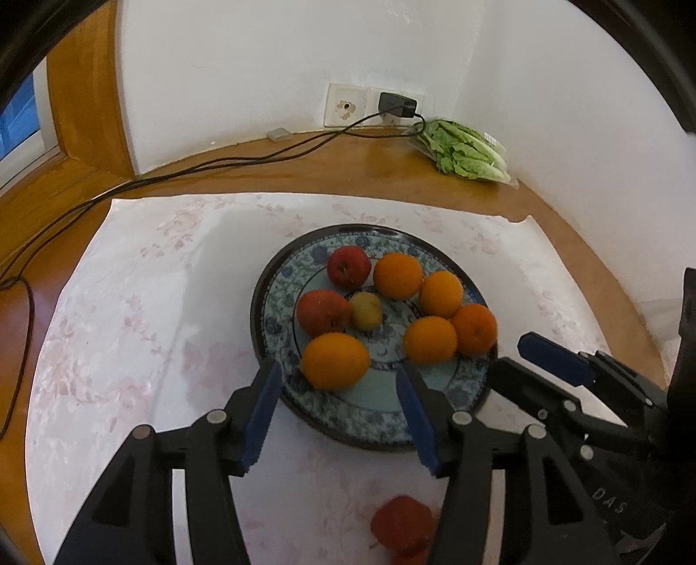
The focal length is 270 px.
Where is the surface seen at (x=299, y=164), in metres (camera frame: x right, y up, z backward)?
(-0.052, 0.180, -0.330)

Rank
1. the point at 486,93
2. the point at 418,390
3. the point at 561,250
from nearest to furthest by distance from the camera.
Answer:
the point at 418,390 → the point at 561,250 → the point at 486,93

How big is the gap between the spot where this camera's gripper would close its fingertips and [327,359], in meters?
0.006

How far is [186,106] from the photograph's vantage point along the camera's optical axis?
10.04 inches

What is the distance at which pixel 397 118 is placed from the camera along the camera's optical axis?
1.570 feet

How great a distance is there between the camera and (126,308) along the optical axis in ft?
0.517

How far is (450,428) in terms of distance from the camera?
0.070m

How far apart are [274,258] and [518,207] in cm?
45.8

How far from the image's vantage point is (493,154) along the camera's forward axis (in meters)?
0.382

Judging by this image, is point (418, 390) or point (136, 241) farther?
point (136, 241)

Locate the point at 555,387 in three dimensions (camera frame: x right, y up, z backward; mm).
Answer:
(98, -41, -85)

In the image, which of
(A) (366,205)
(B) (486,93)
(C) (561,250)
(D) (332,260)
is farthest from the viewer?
(B) (486,93)

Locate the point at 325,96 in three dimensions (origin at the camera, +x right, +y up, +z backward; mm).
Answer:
(-20, 351, -372)

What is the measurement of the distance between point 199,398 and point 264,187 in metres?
0.241

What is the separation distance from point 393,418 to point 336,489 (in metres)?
0.054

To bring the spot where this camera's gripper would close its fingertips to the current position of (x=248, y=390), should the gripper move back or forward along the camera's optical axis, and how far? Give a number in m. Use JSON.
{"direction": "back", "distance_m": 0.040}

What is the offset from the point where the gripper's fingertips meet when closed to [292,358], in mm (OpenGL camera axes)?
(-26, -2, -24)

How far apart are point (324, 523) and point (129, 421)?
0.130 meters

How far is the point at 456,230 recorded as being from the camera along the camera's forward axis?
282 mm

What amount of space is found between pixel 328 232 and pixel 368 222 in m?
0.072

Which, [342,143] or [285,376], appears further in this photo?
[342,143]

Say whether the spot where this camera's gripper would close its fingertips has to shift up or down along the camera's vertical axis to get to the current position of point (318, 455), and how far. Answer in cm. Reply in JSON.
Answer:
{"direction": "down", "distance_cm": 5.3}

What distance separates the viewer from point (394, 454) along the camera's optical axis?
5.33 inches

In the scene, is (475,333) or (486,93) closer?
(475,333)

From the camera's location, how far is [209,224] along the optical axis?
0.228 m

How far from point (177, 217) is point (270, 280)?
0.145 m

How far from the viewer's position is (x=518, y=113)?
419mm
